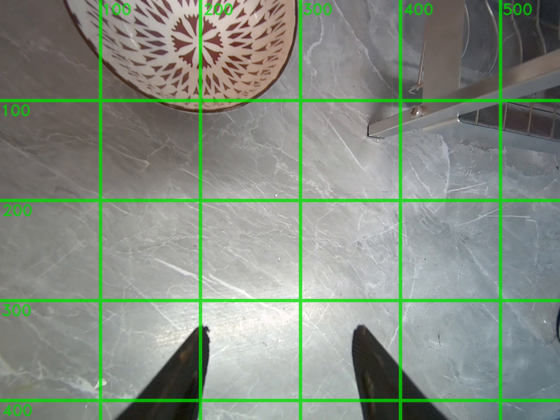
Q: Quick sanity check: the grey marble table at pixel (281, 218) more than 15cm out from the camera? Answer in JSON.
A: {"result": true}
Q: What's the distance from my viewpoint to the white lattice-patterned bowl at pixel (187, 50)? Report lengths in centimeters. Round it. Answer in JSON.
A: {"result_cm": 16}
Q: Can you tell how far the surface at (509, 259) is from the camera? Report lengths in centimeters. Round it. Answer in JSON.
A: {"result_cm": 30}
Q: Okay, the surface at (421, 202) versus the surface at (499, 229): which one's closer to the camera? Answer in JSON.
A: {"result": "surface at (421, 202)"}
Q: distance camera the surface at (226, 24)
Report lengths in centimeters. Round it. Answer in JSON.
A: {"result_cm": 17}
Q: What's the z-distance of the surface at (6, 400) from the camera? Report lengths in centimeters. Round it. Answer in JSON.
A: {"result_cm": 16}
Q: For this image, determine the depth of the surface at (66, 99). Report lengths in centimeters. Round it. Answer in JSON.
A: {"result_cm": 15}
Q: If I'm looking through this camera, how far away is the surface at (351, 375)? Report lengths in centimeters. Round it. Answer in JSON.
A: {"result_cm": 24}
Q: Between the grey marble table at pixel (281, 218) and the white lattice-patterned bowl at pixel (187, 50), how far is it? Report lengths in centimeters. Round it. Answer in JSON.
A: {"result_cm": 13}
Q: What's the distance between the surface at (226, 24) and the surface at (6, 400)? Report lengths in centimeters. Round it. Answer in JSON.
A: {"result_cm": 28}
